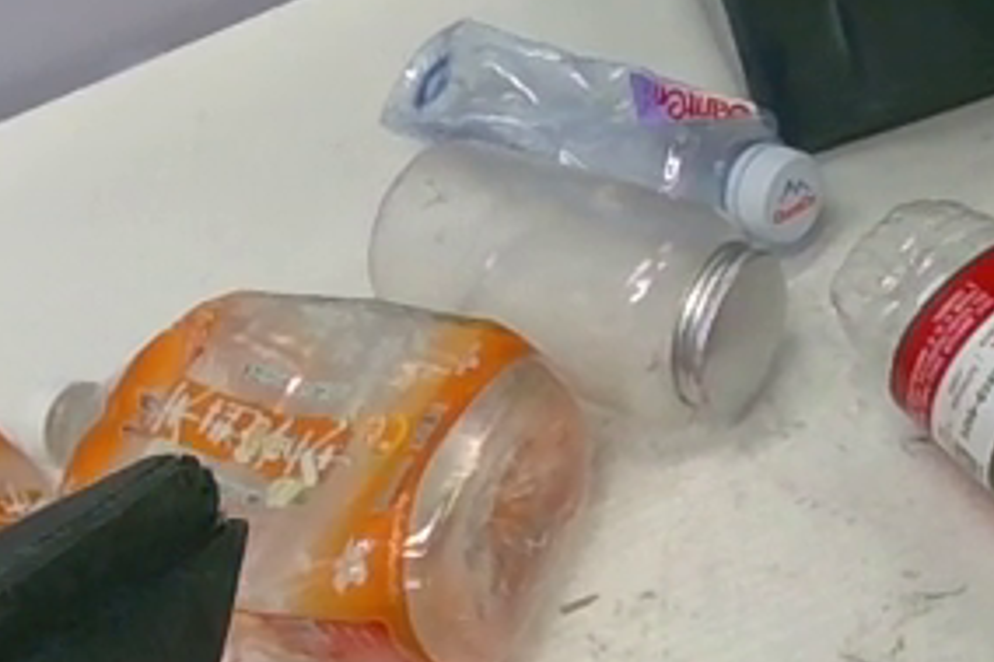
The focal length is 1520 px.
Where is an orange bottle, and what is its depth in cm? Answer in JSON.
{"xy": [379, 422], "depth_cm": 44.5}
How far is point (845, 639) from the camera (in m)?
0.444
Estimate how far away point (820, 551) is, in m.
0.463
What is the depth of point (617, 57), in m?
0.618
